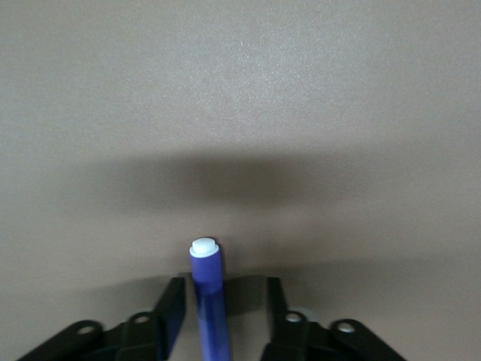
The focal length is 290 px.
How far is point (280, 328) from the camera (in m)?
0.109
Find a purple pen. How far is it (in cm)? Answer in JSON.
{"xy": [206, 261], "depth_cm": 14.2}
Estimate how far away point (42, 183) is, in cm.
14.5
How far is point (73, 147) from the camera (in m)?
0.141
